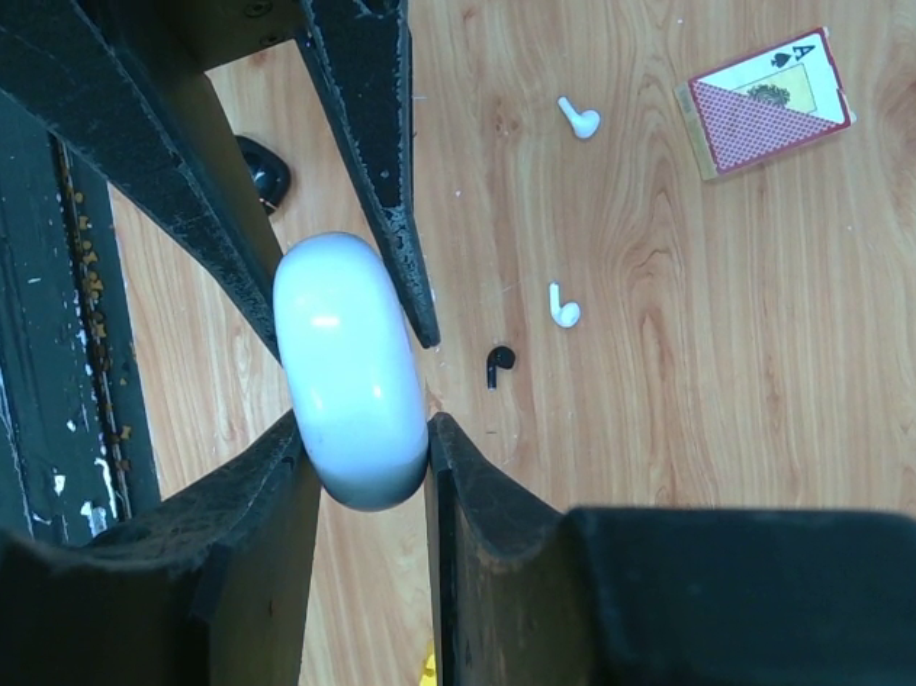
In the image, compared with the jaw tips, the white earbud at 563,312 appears higher.
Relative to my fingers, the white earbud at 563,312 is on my right.
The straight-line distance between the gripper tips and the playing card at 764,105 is 385mm.
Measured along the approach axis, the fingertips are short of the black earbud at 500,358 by 183mm.
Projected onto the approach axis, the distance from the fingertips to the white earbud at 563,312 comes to 206mm.
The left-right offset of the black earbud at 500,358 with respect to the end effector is 75mm to the right.
